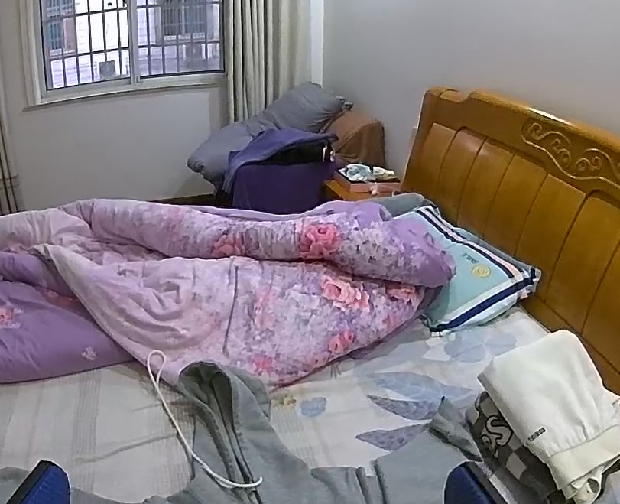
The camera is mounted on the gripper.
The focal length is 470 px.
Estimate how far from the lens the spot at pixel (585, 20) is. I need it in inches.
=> ~45.4 in
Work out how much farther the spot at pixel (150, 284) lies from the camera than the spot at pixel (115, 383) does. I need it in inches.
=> ~6.2 in
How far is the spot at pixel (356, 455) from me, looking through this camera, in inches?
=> ~34.4 in
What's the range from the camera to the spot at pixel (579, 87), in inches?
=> ~49.0 in
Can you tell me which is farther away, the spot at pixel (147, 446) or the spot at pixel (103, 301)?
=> the spot at pixel (103, 301)
